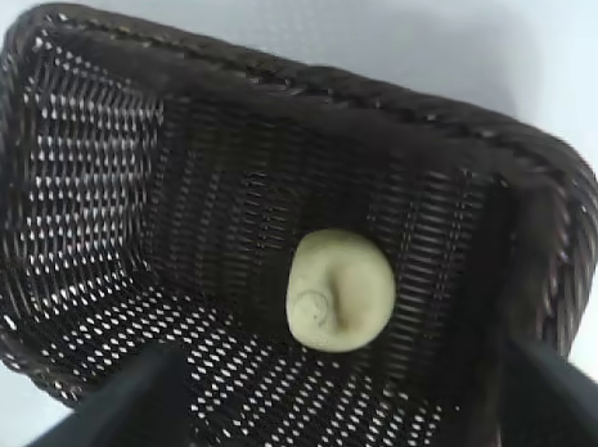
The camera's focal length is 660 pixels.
[request] Point 178,189: more than 30 in from the lens or not?
A) No
B) Yes
[reply] A) No
[request] Give me the range from the camera to the whole basket @ 85,143.
A) 64.8 in
B) 30.2 in
C) 139.0 in
D) 14.1 in
[reply] D) 14.1 in
[request] Estimate the camera's range to the pastry @ 340,289.
A) 27.1 in
B) 13.3 in
[reply] B) 13.3 in
[request] Nearer to camera: point 563,388, or point 120,357?
A) point 563,388
B) point 120,357
[reply] A) point 563,388
